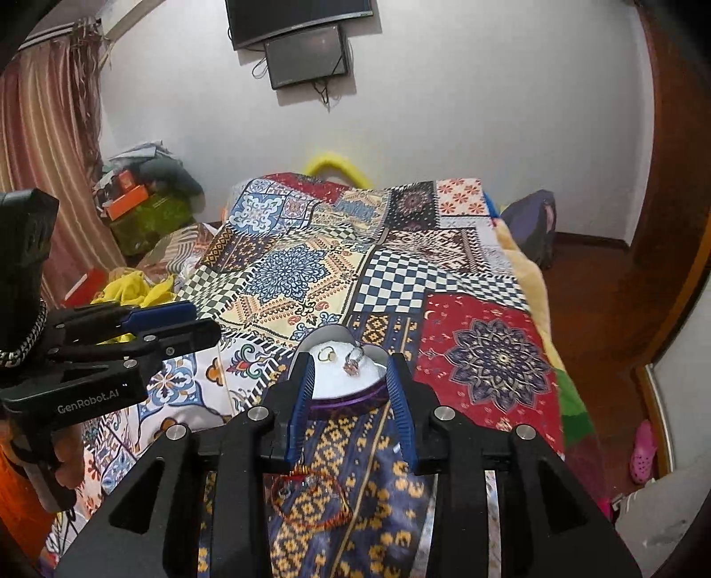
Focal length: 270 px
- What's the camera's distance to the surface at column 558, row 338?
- 35.7 inches
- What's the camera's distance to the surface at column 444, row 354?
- 10.5 inches
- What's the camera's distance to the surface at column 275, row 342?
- 12.8 inches
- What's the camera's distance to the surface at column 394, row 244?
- 22.2 inches
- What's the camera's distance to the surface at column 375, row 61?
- 37.6 inches
